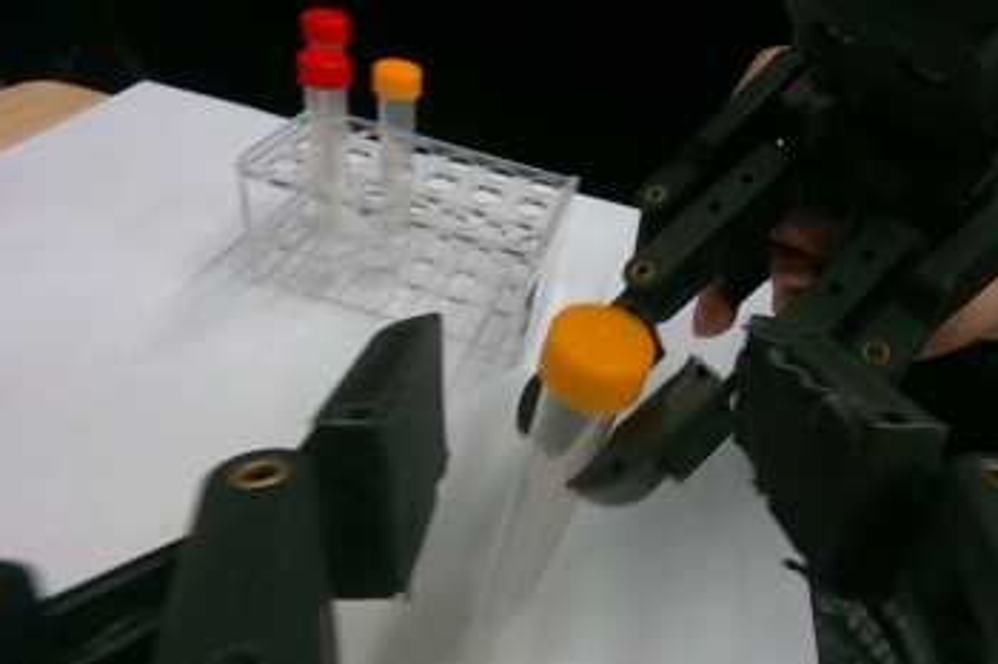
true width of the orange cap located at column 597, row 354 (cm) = 2.0
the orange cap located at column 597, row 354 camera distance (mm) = 117
